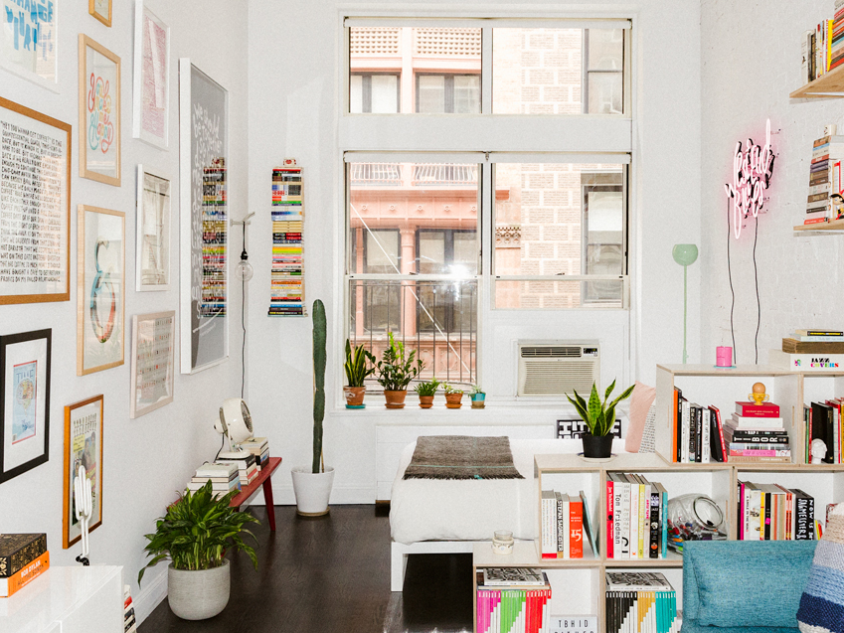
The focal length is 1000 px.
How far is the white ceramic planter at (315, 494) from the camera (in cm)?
645.3
